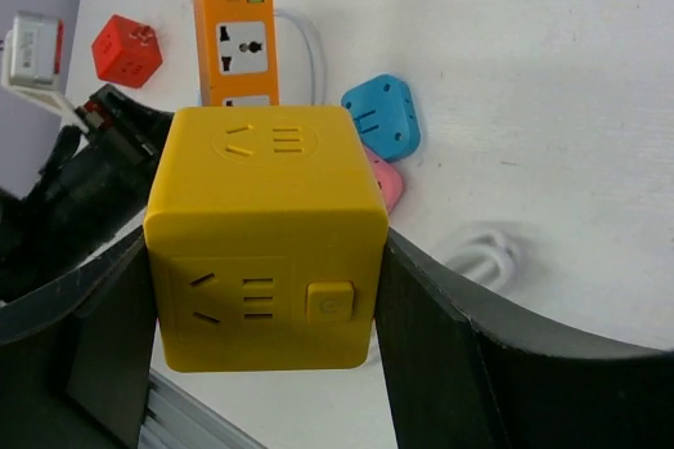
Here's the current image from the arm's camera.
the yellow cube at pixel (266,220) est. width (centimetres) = 5.6
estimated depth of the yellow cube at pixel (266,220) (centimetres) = 11.5
